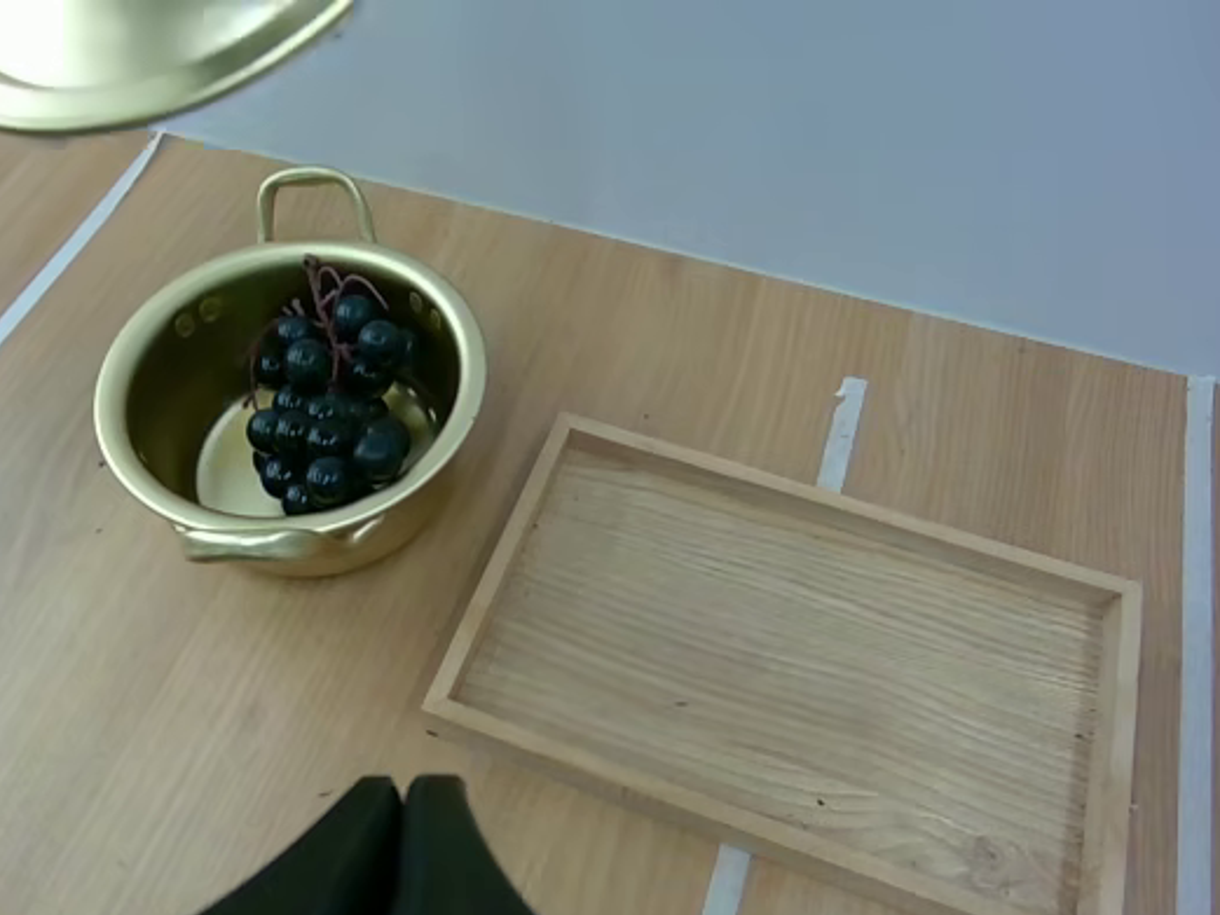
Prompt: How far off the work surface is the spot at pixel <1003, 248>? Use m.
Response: approx. 0.05 m

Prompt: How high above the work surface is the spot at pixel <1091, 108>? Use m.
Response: approx. 0.12 m

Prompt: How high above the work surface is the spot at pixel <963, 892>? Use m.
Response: approx. 0.02 m

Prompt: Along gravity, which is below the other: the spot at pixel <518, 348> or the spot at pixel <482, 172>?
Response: the spot at pixel <518, 348>

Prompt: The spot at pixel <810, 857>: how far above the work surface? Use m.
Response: approx. 0.02 m

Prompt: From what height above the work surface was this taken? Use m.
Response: approx. 0.36 m

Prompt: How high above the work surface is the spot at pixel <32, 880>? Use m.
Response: approx. 0.00 m

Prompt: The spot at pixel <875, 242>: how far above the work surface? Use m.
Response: approx. 0.03 m

